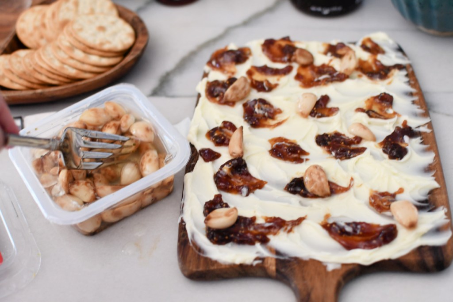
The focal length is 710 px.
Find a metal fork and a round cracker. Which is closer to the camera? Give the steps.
Metal fork: pixel (73, 147), depth ≈ 53.8 cm
Round cracker: pixel (103, 32), depth ≈ 70.0 cm
Depths: 53.8 < 70.0
Closer to the camera: metal fork
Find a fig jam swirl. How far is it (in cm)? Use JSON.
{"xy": [246, 227], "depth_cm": 53.2}
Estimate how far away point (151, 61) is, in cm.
74.7
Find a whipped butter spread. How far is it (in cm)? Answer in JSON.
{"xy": [335, 170], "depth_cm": 56.4}
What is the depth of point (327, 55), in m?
0.680
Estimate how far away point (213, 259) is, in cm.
52.0
